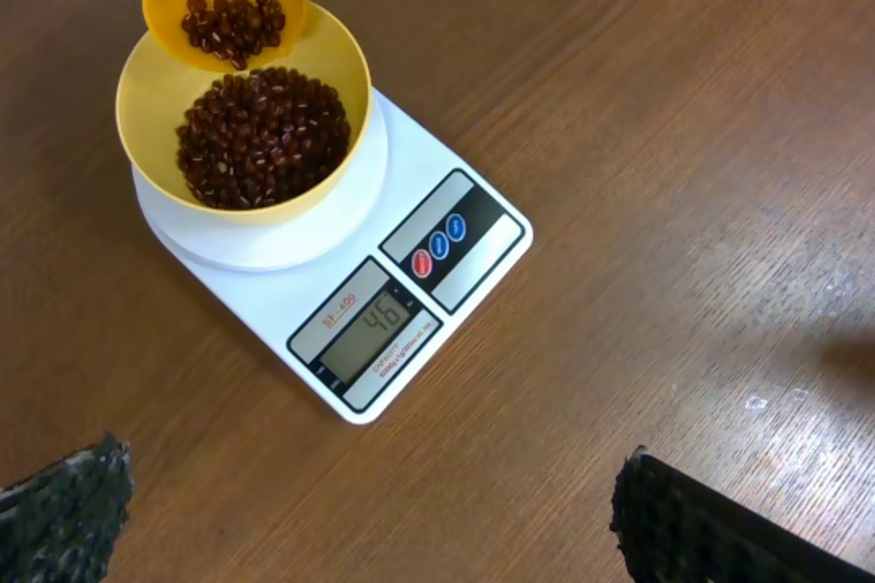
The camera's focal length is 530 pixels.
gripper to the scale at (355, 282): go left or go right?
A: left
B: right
A
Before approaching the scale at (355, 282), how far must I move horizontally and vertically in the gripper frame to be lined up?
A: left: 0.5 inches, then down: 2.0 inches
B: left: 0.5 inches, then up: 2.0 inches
A
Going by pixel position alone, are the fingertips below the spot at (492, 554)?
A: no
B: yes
A
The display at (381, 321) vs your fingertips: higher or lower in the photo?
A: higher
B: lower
A
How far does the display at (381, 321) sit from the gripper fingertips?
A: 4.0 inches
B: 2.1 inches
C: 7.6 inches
C
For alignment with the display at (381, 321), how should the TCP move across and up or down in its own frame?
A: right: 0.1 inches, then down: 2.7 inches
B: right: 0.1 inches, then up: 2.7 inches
A
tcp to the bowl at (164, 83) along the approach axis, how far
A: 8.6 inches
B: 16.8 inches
A
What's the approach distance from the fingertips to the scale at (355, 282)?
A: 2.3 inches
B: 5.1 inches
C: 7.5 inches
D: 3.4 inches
C
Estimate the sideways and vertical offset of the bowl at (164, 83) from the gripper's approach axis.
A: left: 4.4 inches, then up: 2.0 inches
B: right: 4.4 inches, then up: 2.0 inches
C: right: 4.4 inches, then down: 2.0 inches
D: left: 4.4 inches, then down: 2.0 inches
A
